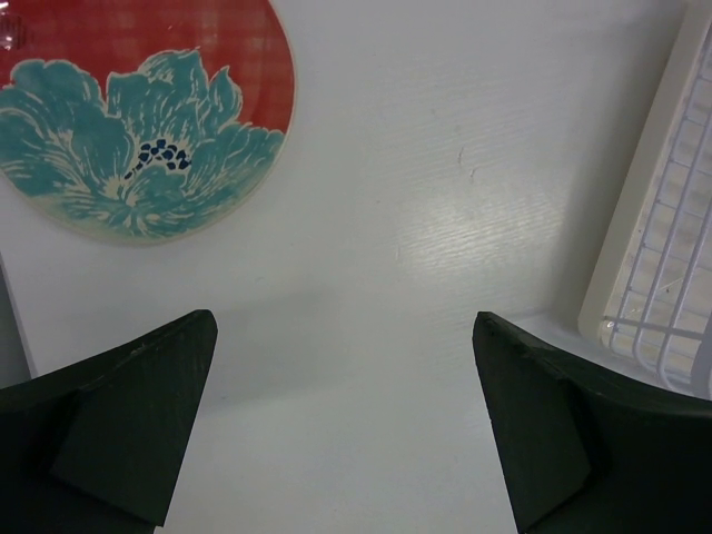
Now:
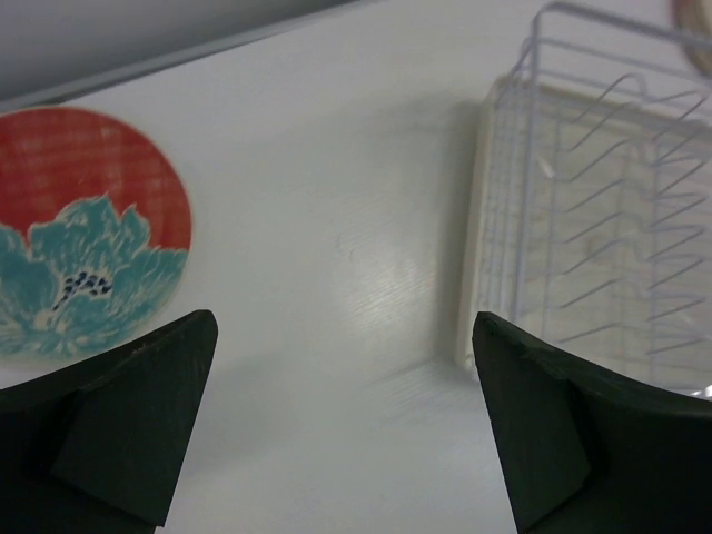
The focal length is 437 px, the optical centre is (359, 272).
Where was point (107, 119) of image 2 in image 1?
out of view
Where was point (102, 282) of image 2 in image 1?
[182, 154]
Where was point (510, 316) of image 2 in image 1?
[655, 286]
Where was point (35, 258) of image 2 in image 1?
[111, 114]
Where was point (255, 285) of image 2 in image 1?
[353, 190]
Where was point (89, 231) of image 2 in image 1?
[173, 92]
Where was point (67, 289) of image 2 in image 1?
[142, 157]
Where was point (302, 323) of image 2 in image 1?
[400, 245]
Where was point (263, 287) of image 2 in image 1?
[362, 194]
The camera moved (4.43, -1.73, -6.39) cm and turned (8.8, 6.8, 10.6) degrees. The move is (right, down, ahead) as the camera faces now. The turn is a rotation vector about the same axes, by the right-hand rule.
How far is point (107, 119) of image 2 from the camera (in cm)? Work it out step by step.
Match in image 1: out of view, so can't triangulate
Depth by eye ≈ 36.5 cm
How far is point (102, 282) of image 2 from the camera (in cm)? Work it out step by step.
Match in image 1: (182, 154)
Lens distortion: small
With the camera's turn undone = (182, 154) rotated by (-8.8, -6.8, -10.6) degrees = (110, 259)
Disparity in y = 259 - 282 = -23 px
Pixels from centre = 259 - 272 = -13 px
Depth = (focal length · move down - pixels from centre · move ahead) / disparity = (437 · (-1.73) - (-13) · (-6.39)) / (-23) = (-756.01 - 83.07) / (-23) = -839.08 / (-23) = 36.5 cm
